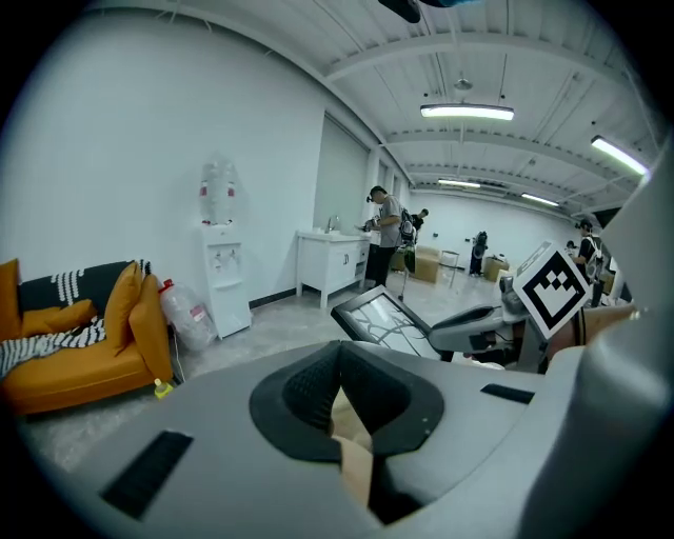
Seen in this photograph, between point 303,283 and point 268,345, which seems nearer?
point 268,345

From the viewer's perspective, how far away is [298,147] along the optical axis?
1572mm

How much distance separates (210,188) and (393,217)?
194.3 centimetres

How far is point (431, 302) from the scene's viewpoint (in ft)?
7.594

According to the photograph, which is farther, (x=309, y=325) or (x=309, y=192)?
(x=309, y=192)

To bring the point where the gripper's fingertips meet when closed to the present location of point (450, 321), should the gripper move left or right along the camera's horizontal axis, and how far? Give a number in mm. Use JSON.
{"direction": "right", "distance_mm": 161}

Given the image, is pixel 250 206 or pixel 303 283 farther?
pixel 303 283

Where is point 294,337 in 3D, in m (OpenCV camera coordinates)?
(-0.382, 0.592, 1.327)

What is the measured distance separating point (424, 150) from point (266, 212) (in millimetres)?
4087

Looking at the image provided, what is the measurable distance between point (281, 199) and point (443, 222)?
19.549 ft

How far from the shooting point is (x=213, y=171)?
2.792 ft

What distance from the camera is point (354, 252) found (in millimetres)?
2149

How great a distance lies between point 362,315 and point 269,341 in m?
1.307

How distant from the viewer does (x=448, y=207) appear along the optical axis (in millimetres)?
5065

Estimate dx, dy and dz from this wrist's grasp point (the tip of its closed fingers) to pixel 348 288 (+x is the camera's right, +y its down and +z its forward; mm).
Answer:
(158, 239, 2399)

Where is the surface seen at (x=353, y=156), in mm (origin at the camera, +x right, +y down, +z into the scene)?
(303, -2208, 2689)

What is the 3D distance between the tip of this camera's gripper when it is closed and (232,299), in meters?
1.354

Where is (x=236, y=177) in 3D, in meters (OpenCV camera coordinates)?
(-0.784, -0.726, 1.016)

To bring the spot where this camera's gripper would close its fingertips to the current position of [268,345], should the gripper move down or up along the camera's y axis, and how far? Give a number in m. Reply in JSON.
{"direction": "down", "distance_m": 0.558}

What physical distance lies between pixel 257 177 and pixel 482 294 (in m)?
4.704

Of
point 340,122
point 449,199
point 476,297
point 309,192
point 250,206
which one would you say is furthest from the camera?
point 449,199

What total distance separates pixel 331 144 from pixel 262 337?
278.1 centimetres

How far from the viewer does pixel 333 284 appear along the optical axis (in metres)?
1.941

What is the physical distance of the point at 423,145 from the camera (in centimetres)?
294.9

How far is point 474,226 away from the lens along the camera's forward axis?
186.34 inches

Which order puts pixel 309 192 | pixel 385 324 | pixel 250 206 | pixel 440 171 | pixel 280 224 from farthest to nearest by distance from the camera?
1. pixel 440 171
2. pixel 309 192
3. pixel 280 224
4. pixel 250 206
5. pixel 385 324

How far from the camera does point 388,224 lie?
2.013 m
